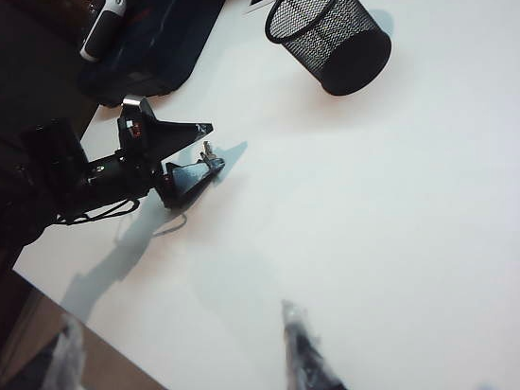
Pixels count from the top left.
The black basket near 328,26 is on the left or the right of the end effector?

right

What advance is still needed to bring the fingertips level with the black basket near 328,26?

0.344 metres

